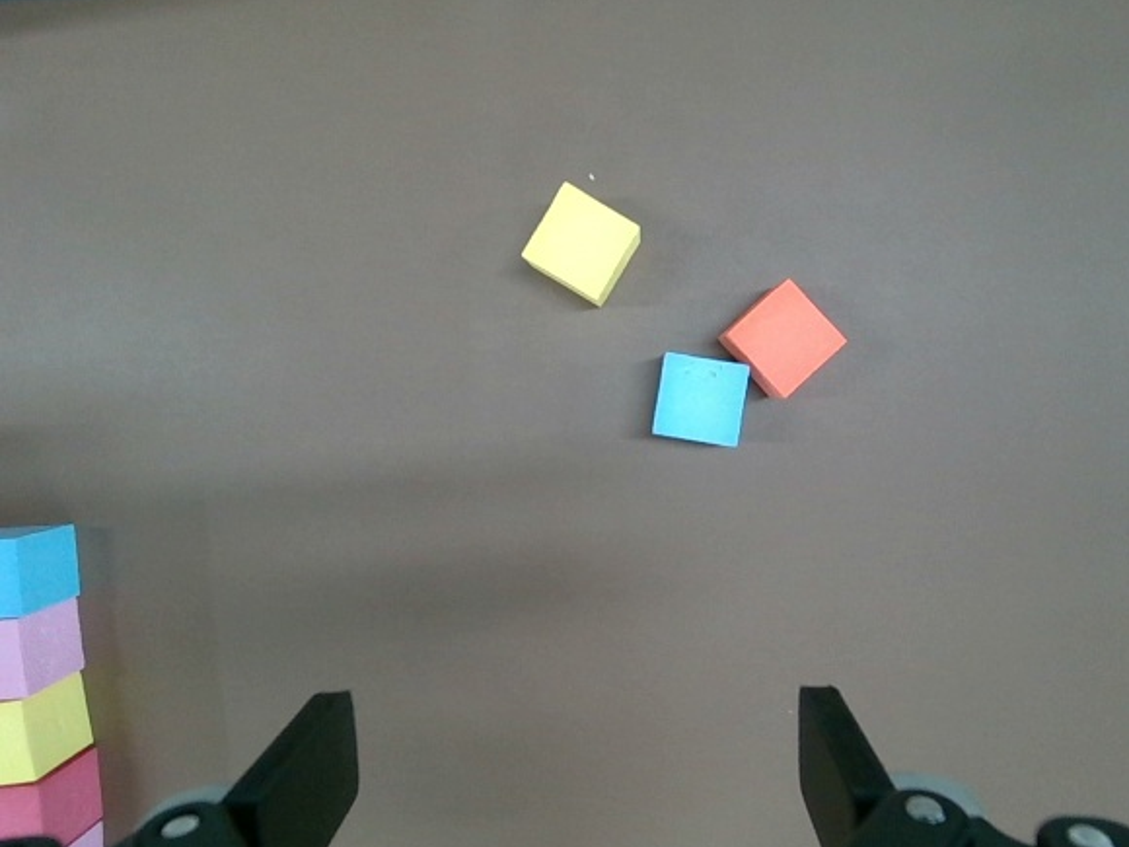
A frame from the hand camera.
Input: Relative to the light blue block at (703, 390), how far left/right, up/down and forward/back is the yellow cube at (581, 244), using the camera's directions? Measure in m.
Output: left 0.086 m, up 0.101 m and back 0.008 m
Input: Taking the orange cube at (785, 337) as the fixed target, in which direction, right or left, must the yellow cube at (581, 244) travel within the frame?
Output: right
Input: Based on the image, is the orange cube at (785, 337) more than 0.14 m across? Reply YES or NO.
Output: NO
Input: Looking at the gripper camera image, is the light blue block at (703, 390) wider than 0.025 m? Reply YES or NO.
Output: YES
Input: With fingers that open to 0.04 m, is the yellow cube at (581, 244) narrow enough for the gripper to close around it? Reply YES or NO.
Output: NO
